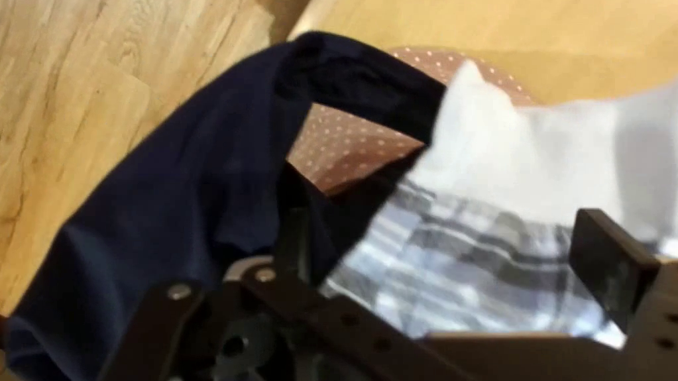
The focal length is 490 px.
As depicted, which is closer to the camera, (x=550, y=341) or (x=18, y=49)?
(x=550, y=341)

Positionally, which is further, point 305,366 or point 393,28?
point 393,28

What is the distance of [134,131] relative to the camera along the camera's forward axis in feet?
4.137

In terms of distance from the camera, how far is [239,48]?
1138 millimetres

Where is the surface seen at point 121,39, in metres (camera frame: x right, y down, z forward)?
(-0.510, -0.356, 1.150)

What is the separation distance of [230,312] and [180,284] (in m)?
0.013

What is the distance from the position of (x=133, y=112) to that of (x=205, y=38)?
0.281 metres

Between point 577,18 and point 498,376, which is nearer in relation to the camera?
point 498,376

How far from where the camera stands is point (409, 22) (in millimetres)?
594

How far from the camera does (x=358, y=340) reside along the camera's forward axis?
0.086 metres

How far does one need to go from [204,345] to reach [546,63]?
23.68 inches

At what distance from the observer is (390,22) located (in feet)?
1.955

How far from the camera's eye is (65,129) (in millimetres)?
1273

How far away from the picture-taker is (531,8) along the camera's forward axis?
0.566 metres

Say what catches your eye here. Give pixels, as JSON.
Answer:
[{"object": "bag", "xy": [350, 139]}]

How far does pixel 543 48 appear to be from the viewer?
0.586 m

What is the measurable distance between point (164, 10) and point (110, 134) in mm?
364

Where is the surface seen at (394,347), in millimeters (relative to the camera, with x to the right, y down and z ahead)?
(10, 27, 85)
